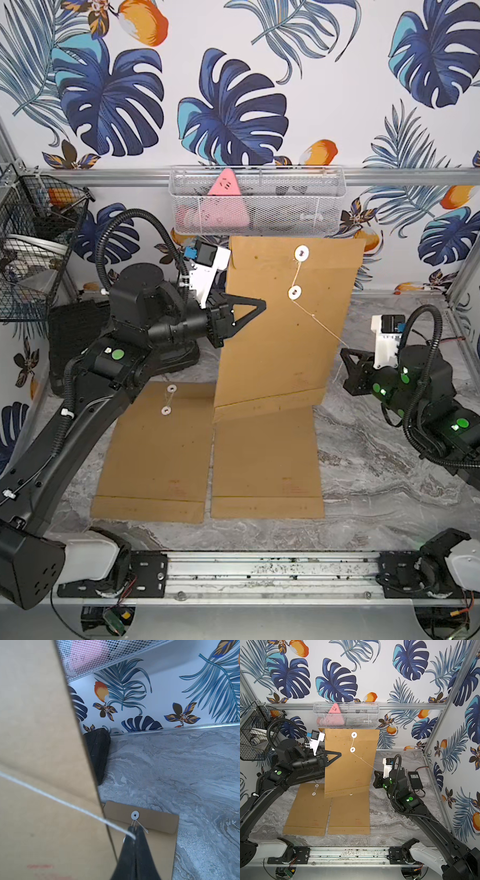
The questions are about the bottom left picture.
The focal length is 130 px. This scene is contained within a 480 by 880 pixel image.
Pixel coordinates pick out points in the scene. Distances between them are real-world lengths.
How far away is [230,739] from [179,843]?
1.125 feet

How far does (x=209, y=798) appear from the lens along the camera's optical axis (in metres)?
0.32

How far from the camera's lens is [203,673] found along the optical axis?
0.38m

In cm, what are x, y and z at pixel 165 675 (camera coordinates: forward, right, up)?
(43.5, 15.5, 26.9)

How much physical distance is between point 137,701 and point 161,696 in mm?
104

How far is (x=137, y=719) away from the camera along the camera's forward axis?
0.63 metres

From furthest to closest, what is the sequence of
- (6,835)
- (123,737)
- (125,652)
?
(123,737), (125,652), (6,835)

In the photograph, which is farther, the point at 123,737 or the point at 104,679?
the point at 123,737

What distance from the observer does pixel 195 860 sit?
10.64 inches

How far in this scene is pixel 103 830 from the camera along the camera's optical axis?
9.2 centimetres

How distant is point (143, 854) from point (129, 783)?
1.358 ft

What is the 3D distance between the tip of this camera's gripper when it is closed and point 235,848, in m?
0.30

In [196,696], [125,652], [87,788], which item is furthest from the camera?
[196,696]

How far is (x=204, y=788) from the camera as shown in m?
0.34

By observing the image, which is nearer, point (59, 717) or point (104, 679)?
point (59, 717)

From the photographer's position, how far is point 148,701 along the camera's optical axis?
53.4cm

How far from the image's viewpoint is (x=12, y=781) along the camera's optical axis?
3.14 inches

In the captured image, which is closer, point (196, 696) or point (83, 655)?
point (83, 655)

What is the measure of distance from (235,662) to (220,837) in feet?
1.40

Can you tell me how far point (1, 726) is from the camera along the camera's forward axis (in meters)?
0.07

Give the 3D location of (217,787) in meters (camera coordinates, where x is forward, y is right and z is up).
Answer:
(0.331, 0.262, -0.070)

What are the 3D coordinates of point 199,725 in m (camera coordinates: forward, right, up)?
(0.512, 0.327, 0.131)

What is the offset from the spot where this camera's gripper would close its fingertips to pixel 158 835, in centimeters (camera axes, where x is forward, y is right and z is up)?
(23.7, 8.5, -12.9)

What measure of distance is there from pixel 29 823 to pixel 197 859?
0.33 m

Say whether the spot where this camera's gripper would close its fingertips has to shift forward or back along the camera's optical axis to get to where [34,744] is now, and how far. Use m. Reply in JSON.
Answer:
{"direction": "back", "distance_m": 0.026}

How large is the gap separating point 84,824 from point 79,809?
1.3 centimetres

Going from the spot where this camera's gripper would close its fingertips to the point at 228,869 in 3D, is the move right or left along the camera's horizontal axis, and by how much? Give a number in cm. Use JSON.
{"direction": "right", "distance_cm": 19.7}
